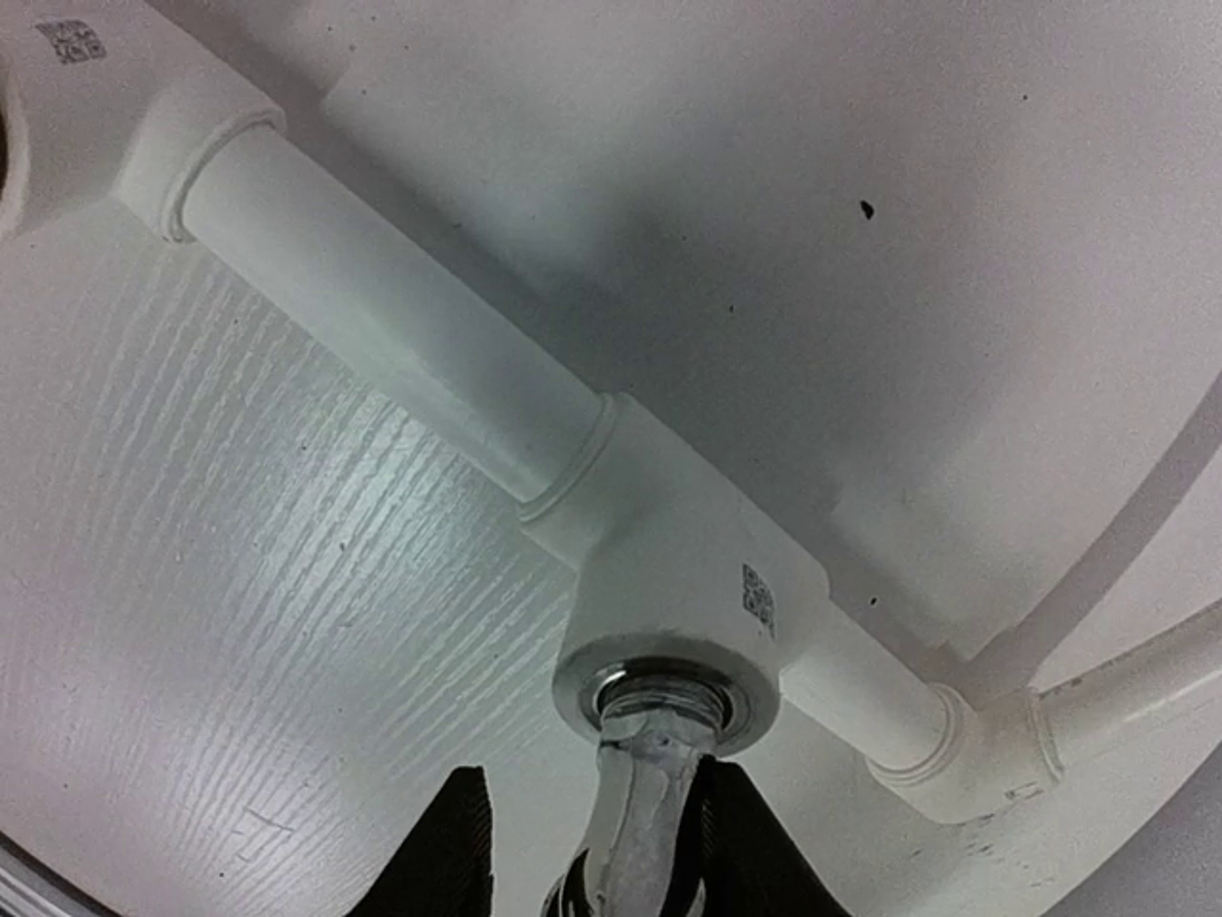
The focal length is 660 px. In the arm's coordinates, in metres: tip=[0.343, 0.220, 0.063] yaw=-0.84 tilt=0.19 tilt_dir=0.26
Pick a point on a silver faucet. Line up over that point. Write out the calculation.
Silver faucet: pixel (646, 793)
Going straight down, the gripper lands at: (611, 789)
Offset right in the image ~ 0.003 m
Offset up in the image ~ 0.009 m
Image right, in the arm's axes = (cos(yaw), sin(yaw)) = (cos(-0.84), sin(-0.84)) = (0.667, -0.745)
Image up, in the arm's axes = (-sin(yaw), cos(yaw)) = (0.745, 0.667)
Move = offset right * image right + offset up * image up = 0.003 * (0.667, -0.745) + 0.009 * (0.745, 0.667) = (0.009, 0.004) m
Goal = tip + move = (0.343, 0.220) + (0.009, 0.004) = (0.352, 0.224) m
Distance to move = sqrt(0.009**2 + 0.004**2) = 0.010 m
Lined up before moving (within 0.02 m)? 0.010 < 0.02, so yes
